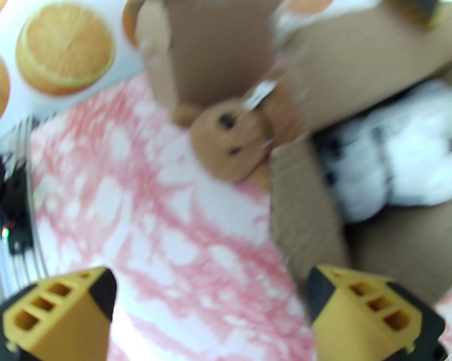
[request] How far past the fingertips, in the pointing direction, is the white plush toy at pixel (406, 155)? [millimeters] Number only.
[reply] 79
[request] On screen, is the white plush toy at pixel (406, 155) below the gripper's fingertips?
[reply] no
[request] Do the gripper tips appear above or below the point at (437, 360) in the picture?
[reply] above
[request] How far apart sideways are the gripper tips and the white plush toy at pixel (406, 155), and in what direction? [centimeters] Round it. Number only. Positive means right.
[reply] +17
